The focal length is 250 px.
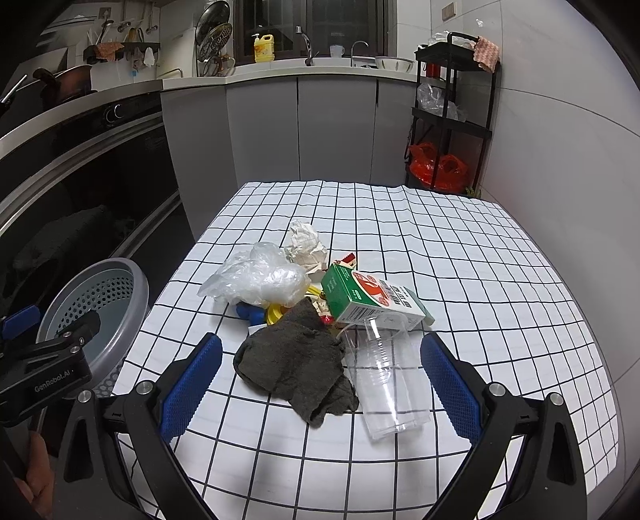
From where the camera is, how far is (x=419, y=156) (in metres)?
0.831

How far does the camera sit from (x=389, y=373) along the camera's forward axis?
0.726ft

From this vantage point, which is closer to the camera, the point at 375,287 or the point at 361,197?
the point at 375,287

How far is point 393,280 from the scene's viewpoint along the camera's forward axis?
0.315 meters

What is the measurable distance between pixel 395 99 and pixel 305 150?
19.39 inches

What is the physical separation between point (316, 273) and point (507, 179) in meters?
0.700

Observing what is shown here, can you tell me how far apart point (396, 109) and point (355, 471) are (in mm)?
1200

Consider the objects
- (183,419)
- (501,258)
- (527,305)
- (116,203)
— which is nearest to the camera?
(183,419)

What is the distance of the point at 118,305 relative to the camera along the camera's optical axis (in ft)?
1.204

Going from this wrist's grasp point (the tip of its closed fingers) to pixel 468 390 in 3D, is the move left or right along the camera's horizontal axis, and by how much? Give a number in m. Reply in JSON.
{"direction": "right", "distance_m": 0.049}

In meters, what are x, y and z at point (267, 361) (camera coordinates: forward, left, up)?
(0.192, 0.044, -0.073)

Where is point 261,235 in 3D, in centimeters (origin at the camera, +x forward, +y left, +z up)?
(40.2, 10.1, 6.4)

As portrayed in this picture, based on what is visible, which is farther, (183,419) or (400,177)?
(400,177)

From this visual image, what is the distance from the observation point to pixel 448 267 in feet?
1.116

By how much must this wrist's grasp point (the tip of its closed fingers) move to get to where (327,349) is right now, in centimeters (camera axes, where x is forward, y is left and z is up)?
(7.8, -0.4, -3.0)

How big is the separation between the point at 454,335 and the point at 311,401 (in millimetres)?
178

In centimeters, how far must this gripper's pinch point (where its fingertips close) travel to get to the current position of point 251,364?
9.6

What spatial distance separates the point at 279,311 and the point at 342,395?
0.103 metres

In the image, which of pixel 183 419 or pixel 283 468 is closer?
pixel 183 419

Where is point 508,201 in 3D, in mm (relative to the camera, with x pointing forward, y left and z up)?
(578, -579, 221)

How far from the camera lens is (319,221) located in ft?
1.421

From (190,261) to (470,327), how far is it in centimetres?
40.9

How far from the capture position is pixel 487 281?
0.316 metres

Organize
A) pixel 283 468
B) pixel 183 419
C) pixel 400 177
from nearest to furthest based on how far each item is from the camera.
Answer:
pixel 183 419
pixel 283 468
pixel 400 177

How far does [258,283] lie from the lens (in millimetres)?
229

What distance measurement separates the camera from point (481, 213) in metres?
0.483

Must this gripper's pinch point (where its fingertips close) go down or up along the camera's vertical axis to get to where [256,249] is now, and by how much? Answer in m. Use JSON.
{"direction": "up", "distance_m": 0.062}
